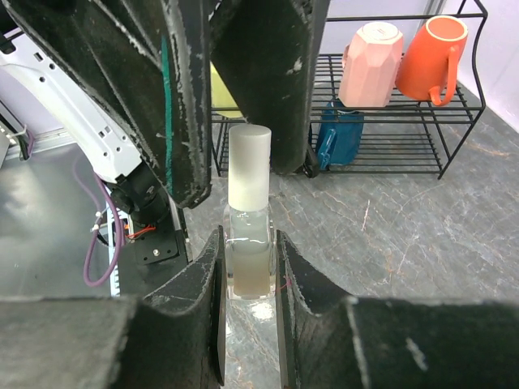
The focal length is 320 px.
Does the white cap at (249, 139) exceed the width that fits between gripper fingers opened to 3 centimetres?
no
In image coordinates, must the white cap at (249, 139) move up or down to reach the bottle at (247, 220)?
down
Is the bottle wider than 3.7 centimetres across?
no
